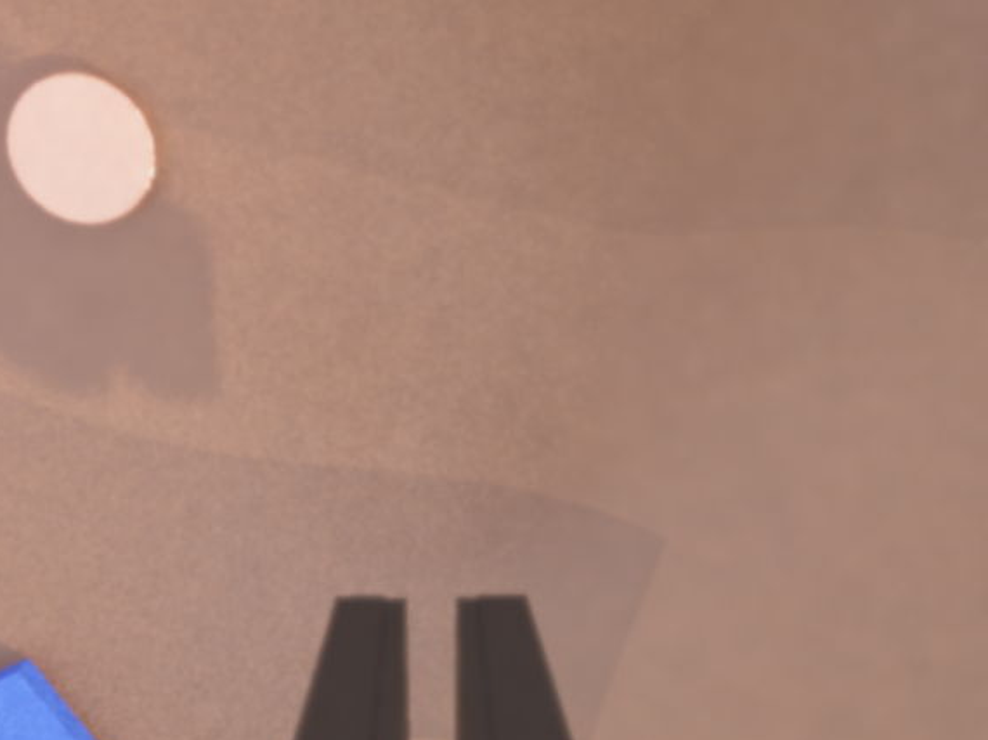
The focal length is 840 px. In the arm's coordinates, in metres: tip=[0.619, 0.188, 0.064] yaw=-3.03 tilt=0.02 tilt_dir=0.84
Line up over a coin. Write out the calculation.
Coin: pixel (82, 148)
Going straight down, the gripper lands at: (434, 543)
Offset right in the image: about -0.044 m
Offset up in the image: about 0.057 m
Image right, in the arm's axes = (cos(yaw), sin(yaw)) = (cos(-3.03), sin(-3.03)) = (-0.994, -0.111)
Image up, in the arm's axes = (-sin(yaw), cos(yaw)) = (0.111, -0.994)
Move = offset right * image right + offset up * image up = -0.044 * (-0.994, -0.111) + 0.057 * (0.111, -0.994) = (0.050, -0.052) m
New position = tip + move = (0.619, 0.188) + (0.050, -0.052) = (0.669, 0.136) m
Distance to move = sqrt(0.050^2 + (-0.052)^2) = 0.072 m
Lined up before moving (within 0.02 m)? 0.072 >= 0.02, so no
